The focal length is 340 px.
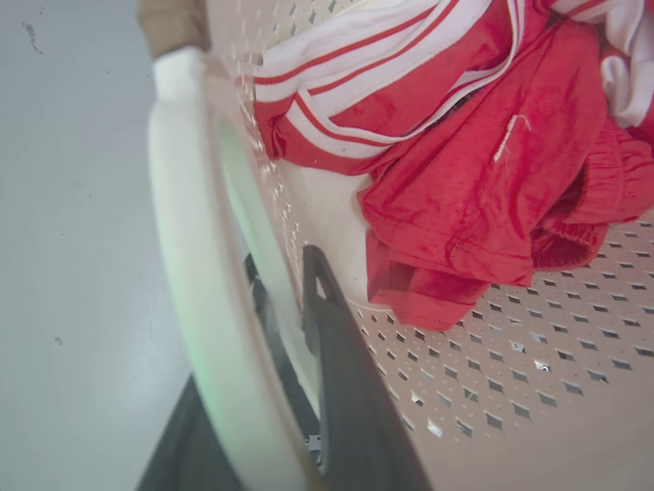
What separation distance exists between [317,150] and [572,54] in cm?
15.3

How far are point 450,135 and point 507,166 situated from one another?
37 millimetres

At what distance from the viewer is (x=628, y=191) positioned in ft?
0.603

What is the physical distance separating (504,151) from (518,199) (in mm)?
28

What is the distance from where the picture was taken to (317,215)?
0.828 ft

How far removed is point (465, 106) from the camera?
0.672 feet

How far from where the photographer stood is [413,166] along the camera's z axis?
0.221m

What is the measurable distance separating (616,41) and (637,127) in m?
0.046

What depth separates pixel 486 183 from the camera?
0.201m

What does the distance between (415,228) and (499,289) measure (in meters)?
0.073

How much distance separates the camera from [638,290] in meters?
0.197

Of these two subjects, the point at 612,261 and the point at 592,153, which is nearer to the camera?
the point at 592,153

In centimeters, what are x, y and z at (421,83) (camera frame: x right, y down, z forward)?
(5.8, -10.0, 20.7)

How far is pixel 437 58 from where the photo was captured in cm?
20.6

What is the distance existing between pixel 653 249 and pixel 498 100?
0.442 ft

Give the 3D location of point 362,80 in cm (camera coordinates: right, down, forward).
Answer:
(2.2, -10.5, 21.1)

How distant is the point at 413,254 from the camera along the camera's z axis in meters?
0.223

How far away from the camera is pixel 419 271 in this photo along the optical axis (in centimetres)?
23.0

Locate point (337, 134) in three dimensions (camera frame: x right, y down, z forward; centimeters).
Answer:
(0.7, -7.4, 22.2)

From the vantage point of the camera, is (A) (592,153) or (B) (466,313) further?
(B) (466,313)
